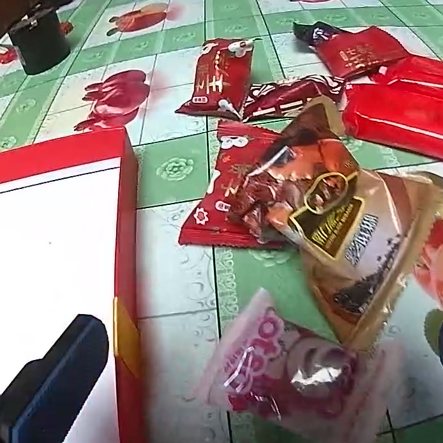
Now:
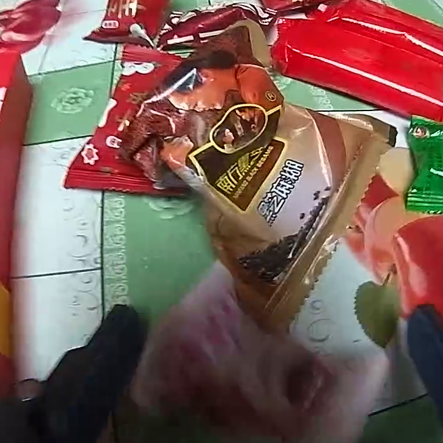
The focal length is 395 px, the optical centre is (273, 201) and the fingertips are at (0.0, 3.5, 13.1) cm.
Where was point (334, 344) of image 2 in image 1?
[408, 361]
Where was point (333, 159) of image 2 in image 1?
[401, 211]
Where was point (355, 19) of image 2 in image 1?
[411, 79]
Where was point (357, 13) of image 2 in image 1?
[413, 73]
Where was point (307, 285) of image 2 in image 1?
[386, 313]
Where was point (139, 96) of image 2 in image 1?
[240, 167]
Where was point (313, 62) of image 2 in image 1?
[379, 125]
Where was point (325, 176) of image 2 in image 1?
[395, 225]
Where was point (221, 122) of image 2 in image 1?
[312, 189]
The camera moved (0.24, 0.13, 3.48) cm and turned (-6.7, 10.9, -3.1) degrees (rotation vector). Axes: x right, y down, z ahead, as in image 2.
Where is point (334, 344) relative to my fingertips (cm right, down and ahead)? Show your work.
Match in image 1: (408, 361)
Lens distortion: too large to triangulate
Depth by eye ≈ 12.5 cm
Right of the camera ≈ 2.1 cm
Down from the camera ≈ 4.8 cm
Offset = (right, down, depth) - fingertips = (2.1, 4.8, 12.5) - (0.0, 3.5, 13.1) = (2.1, 1.3, -0.6) cm
Between the fingers? maybe
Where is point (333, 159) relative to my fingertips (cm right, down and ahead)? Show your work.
Match in image 1: (401, 211)
Lens distortion: too large to triangulate
Depth by eye ≈ 13.1 cm
Right of the camera = (x - centre x) · depth / focal length = (333 - 273) · 13.1 / 395 = 2.0 cm
Down from the camera = (y - centre y) · depth / focal length = (159 - 201) · 13.1 / 395 = -1.4 cm
Offset = (right, down, depth) - fingertips = (2.0, -1.4, 13.1) - (0.0, 3.5, 13.1) = (2.0, -4.9, 0.0) cm
Between the fingers? no
